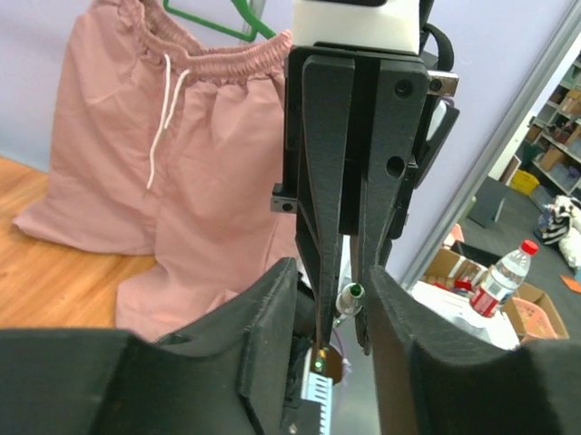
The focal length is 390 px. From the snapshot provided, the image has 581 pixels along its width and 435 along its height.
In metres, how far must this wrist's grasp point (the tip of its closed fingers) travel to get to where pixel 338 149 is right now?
0.052

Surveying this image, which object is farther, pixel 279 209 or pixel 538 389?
pixel 279 209

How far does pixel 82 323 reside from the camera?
565mm

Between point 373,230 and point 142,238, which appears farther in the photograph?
point 142,238

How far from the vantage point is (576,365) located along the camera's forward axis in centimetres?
3.0

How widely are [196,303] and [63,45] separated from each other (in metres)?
0.548

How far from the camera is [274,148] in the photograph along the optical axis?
50.7 centimetres

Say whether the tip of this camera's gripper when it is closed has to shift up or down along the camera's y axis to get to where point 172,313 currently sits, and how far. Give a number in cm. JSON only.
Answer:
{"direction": "down", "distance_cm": 11.9}

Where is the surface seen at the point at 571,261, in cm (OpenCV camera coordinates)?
(272.9, 42.8, 351.8)

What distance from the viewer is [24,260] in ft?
2.049

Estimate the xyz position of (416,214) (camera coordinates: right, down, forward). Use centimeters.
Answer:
(26.2, -0.7, 79.6)

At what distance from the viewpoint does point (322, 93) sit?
6.32 inches

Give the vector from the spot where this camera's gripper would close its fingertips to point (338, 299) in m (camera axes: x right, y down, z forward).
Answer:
(0.005, 0.014, 0.014)

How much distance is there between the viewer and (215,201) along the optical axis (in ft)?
1.913

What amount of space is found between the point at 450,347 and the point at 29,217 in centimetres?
74.2

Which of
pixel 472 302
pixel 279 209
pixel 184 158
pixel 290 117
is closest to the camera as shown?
pixel 290 117

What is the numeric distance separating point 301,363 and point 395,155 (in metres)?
0.514

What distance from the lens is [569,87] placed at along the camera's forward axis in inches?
192.52

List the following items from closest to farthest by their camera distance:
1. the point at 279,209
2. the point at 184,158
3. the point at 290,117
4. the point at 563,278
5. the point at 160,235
the point at 290,117 < the point at 279,209 < the point at 184,158 < the point at 160,235 < the point at 563,278

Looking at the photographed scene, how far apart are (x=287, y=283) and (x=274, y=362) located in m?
0.031

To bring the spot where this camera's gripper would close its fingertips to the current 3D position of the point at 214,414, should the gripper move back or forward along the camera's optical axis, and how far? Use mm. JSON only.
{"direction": "back", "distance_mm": 91}

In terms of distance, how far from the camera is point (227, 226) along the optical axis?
1.981ft

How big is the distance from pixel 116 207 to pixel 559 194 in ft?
17.563

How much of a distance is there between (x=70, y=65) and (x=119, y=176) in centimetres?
17.5

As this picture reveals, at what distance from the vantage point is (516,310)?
1847mm

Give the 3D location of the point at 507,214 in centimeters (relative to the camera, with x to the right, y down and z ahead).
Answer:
(247.6, -3.7, 422.3)

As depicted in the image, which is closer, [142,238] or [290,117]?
[290,117]
